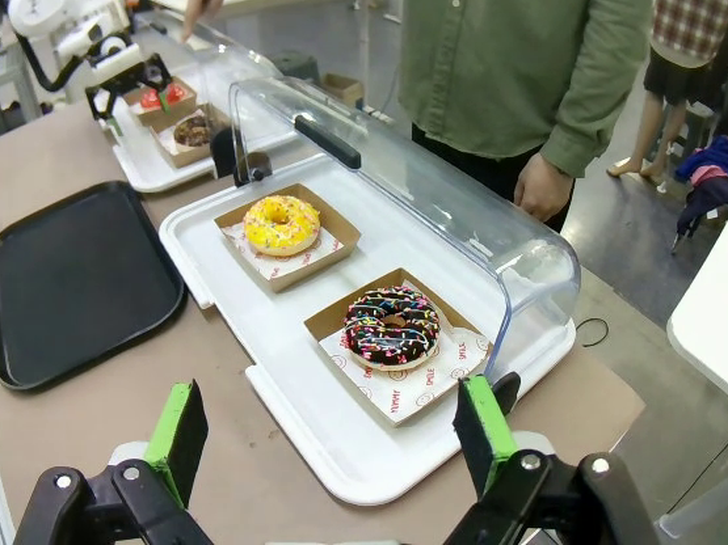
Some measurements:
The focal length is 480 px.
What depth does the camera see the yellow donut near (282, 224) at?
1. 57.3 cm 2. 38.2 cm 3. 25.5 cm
1
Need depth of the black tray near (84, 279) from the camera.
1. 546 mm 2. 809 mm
1
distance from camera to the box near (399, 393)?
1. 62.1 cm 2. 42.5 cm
2
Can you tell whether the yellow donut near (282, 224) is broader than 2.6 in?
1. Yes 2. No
1
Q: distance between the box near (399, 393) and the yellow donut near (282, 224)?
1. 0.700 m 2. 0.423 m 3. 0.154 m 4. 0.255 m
4
